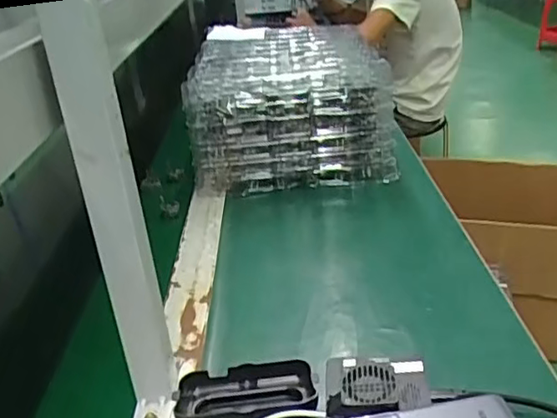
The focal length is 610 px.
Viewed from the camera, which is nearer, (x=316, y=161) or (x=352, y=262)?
(x=352, y=262)

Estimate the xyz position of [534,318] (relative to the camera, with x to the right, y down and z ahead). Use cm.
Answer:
(63.7, 27.3, 149.2)

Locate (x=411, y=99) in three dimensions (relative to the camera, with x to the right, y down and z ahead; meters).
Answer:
(0.394, -0.326, 1.794)

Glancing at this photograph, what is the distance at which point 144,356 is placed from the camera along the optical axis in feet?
1.60

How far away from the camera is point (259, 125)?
816 mm

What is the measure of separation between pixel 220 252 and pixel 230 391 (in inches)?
9.33

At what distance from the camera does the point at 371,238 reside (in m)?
0.75

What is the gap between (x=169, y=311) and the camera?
63.6cm

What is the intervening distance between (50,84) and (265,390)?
28.7 centimetres

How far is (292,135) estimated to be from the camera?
81.7cm

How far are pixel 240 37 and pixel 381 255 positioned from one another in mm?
541

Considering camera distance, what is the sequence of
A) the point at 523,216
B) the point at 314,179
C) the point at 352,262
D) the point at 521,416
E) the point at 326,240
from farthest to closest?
1. the point at 523,216
2. the point at 314,179
3. the point at 326,240
4. the point at 352,262
5. the point at 521,416

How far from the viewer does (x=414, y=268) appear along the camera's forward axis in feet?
2.13

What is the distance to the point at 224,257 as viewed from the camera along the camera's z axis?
2.286ft

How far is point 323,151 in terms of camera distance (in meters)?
0.84

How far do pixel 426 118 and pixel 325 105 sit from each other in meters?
1.16

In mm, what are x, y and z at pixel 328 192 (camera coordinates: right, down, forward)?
(71, -23, 857)

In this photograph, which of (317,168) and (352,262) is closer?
(352,262)

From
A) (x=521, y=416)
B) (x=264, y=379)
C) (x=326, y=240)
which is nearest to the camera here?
(x=521, y=416)

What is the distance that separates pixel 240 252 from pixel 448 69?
1.52m

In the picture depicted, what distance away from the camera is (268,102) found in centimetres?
79.6

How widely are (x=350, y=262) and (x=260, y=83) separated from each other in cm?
27.9
